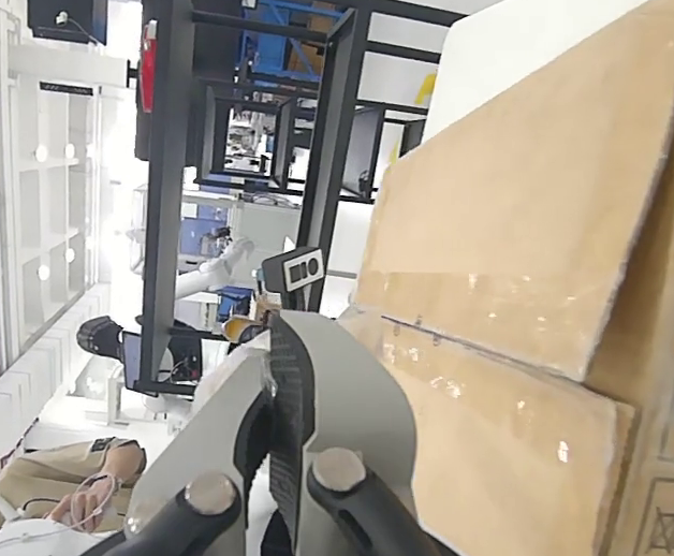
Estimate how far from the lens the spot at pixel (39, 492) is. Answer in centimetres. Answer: Approx. 99.9cm
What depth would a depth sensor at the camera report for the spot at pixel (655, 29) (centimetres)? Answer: Approx. 15.9cm
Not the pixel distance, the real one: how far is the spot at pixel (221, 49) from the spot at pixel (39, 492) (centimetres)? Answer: Approx. 298.9cm
